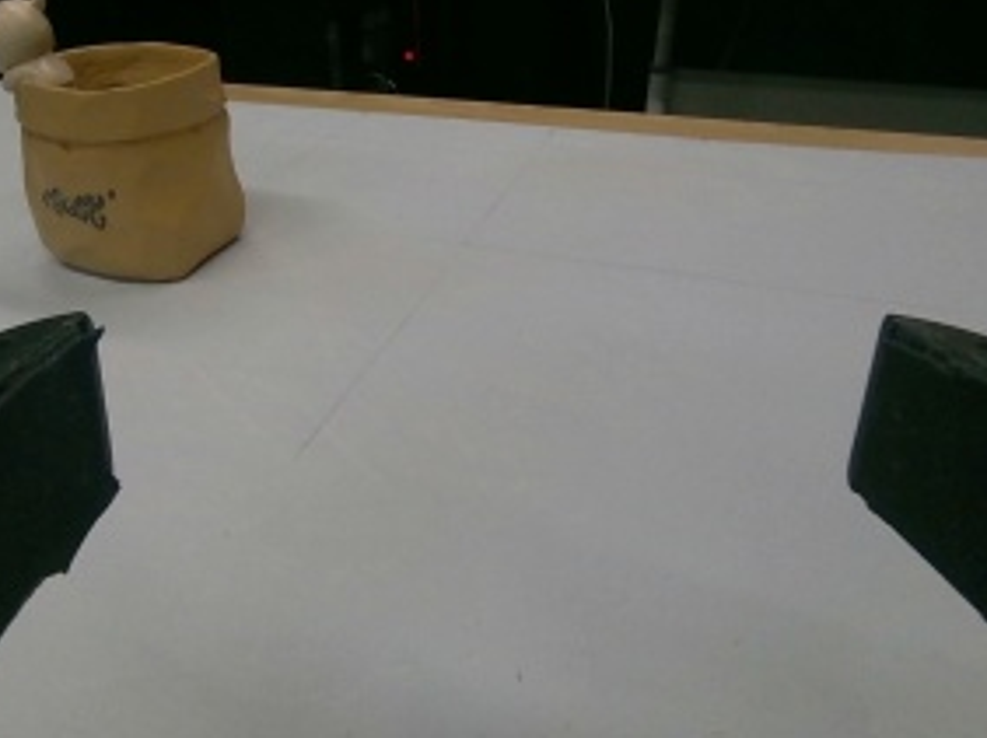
**Where in the image can you see the pot?**
column 131, row 162

